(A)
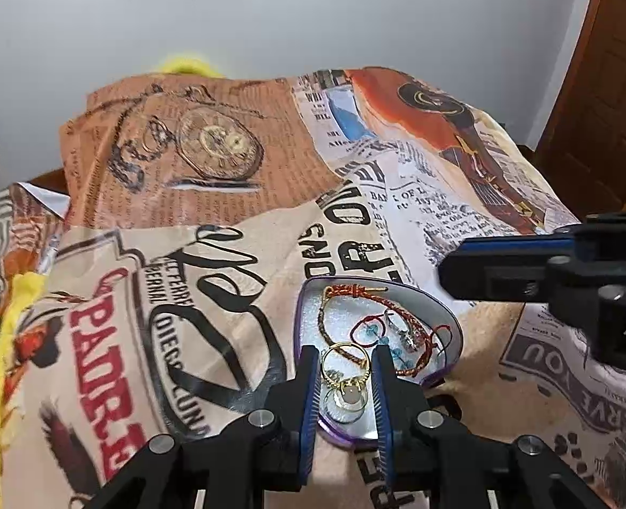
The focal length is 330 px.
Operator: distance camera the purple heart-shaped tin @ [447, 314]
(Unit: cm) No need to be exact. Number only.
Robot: 18
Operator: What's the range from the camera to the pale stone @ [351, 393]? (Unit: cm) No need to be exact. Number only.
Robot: 16
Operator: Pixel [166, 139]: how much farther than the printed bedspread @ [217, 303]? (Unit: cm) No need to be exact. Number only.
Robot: 16
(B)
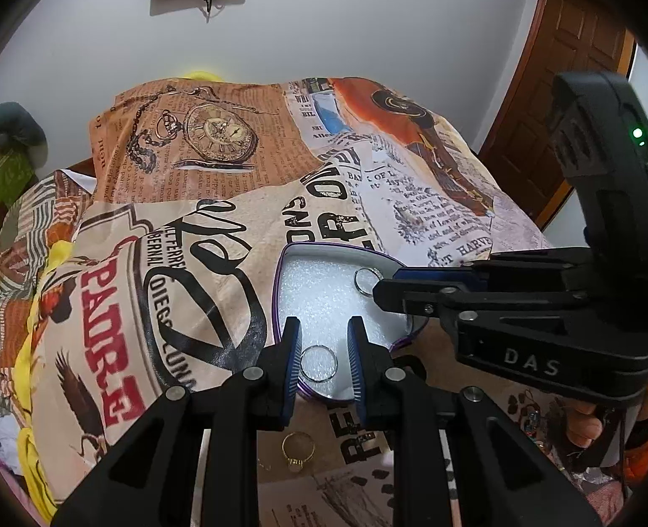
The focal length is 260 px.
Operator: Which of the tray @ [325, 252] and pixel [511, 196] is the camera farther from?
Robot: pixel [511, 196]
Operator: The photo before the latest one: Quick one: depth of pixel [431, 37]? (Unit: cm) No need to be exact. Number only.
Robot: 118
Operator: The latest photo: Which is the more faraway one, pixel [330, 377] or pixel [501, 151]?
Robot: pixel [501, 151]
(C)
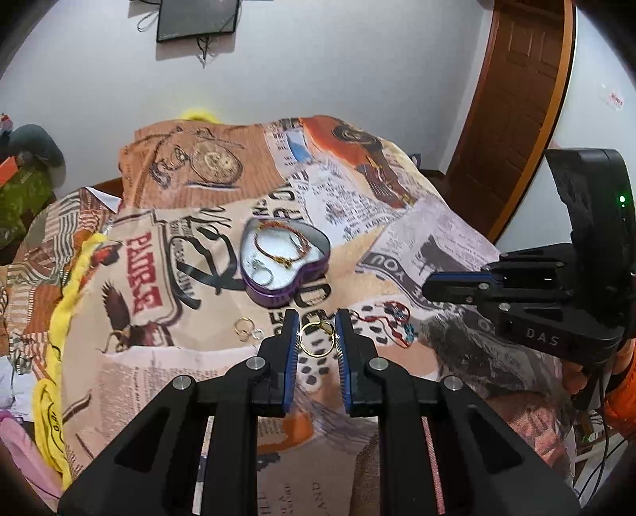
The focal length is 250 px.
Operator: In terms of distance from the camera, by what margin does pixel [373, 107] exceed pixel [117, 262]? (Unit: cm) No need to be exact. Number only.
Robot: 118
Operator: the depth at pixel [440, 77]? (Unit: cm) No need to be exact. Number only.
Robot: 134
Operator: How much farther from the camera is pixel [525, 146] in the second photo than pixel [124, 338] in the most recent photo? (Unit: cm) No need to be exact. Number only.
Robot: 115
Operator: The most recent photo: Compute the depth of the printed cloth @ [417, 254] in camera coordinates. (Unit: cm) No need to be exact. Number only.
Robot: 29
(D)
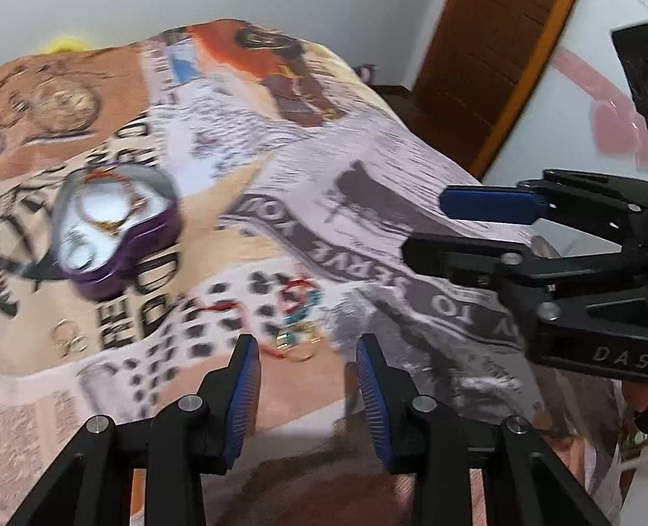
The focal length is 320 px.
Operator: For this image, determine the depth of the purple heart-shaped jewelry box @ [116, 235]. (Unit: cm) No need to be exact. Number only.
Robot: 18
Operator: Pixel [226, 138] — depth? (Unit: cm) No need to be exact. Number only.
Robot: 28
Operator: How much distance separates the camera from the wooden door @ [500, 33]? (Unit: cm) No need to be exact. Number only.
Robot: 126
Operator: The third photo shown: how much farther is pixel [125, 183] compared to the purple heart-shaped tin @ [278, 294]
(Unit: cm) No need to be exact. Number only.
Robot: 16
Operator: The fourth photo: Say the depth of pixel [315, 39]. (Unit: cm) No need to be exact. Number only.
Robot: 138
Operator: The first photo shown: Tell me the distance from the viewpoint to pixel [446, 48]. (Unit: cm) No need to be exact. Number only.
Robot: 124
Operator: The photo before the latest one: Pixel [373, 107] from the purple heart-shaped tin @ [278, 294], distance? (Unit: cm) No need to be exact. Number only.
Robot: 162
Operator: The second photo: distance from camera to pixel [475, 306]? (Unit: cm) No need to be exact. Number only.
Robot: 9
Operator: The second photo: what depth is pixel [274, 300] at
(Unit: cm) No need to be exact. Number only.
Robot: 15
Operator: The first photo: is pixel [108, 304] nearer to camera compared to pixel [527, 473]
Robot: No
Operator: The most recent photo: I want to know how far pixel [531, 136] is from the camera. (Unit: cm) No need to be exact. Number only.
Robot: 95
